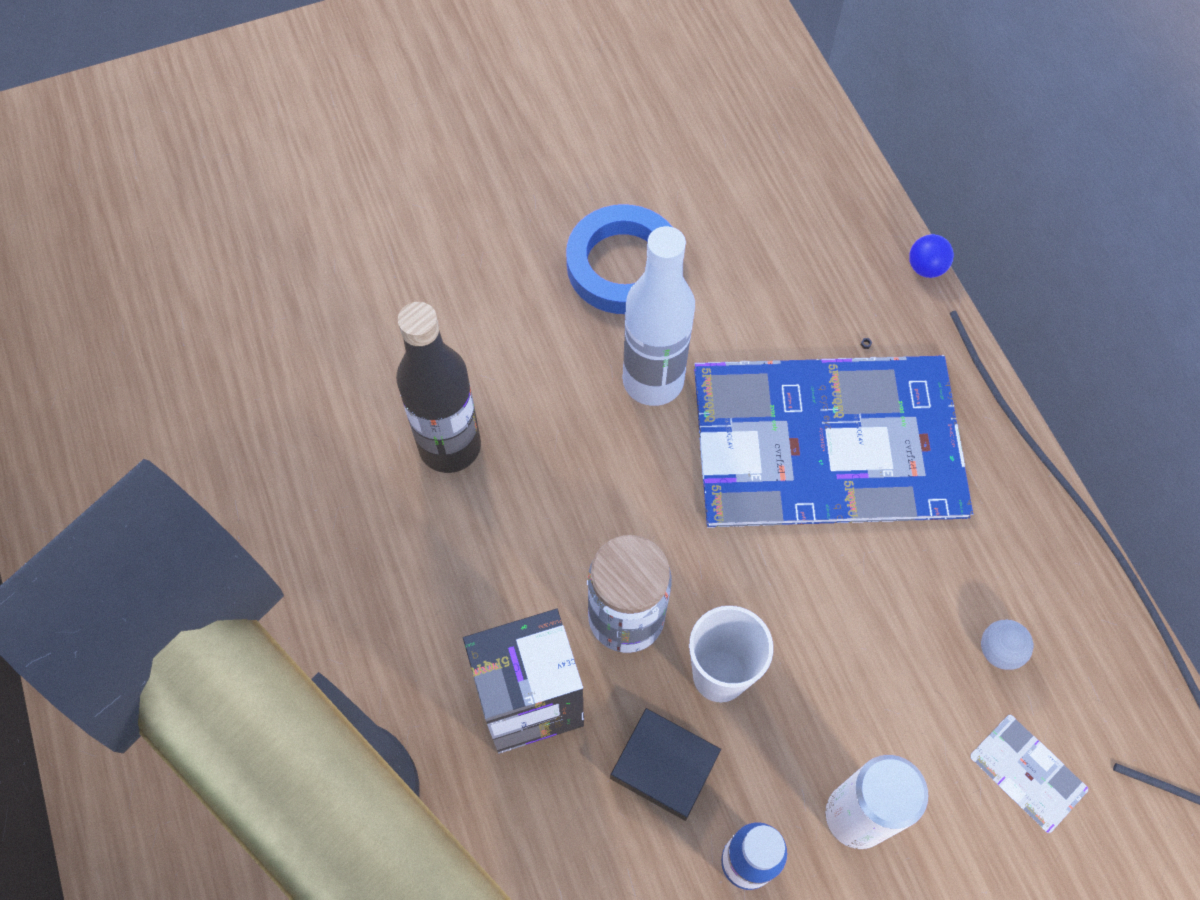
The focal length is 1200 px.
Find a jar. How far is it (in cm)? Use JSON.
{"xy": [628, 593], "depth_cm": 94.8}
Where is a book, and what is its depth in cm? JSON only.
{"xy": [829, 442], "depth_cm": 113.1}
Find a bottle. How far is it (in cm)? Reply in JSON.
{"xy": [436, 393], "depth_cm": 99.2}
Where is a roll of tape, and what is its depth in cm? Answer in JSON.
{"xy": [594, 234], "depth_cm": 121.6}
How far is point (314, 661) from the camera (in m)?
1.05
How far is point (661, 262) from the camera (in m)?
0.96
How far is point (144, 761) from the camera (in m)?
1.01
